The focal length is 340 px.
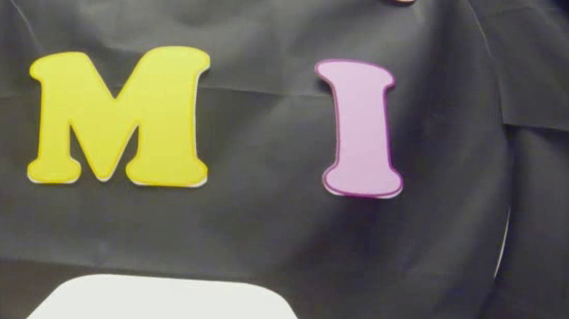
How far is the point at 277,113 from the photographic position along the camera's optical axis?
0.63 meters

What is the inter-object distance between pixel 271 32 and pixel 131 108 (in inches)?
13.56

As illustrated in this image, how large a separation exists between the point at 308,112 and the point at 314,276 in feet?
1.19

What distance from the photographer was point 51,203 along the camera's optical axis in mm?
502

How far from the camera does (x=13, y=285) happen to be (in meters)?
0.45

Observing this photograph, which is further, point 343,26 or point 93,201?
point 343,26

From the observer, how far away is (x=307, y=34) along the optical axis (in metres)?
0.67

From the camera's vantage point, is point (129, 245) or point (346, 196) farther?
point (346, 196)

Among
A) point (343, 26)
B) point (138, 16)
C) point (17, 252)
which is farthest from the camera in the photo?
point (343, 26)

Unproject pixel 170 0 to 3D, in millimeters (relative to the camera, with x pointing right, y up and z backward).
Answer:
(-193, 408, -614)

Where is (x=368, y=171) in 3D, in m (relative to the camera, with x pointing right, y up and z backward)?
(0.169, -0.017, -0.643)

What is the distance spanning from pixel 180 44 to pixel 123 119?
0.695 feet

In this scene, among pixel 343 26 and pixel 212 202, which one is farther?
pixel 343 26

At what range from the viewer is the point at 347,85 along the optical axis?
65.8 cm

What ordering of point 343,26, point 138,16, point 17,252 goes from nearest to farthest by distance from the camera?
point 17,252 < point 138,16 < point 343,26

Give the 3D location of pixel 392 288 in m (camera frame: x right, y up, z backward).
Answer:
(0.268, -0.297, -0.672)

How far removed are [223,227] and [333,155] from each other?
0.870ft

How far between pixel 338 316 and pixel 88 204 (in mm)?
592

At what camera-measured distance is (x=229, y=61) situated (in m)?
0.63

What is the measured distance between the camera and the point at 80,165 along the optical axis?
53.2 cm

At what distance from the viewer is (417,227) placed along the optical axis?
2.256ft

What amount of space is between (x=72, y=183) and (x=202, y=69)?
35.7 centimetres

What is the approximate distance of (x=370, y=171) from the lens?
0.64 metres
